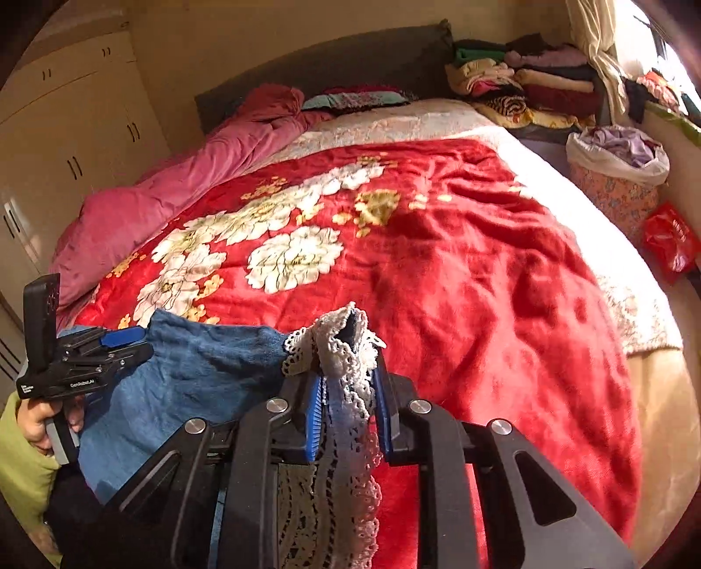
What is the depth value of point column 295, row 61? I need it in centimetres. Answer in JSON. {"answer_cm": 140.4}
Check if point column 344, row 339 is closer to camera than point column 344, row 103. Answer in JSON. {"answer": true}
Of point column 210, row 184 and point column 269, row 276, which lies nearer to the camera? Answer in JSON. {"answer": "point column 269, row 276"}
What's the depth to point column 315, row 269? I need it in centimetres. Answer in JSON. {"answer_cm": 26.0}
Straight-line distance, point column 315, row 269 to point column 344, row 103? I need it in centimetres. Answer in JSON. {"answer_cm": 148.2}
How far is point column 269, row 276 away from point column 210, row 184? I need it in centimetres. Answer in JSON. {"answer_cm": 63.1}
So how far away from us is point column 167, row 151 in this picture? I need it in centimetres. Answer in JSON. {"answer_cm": 219.2}
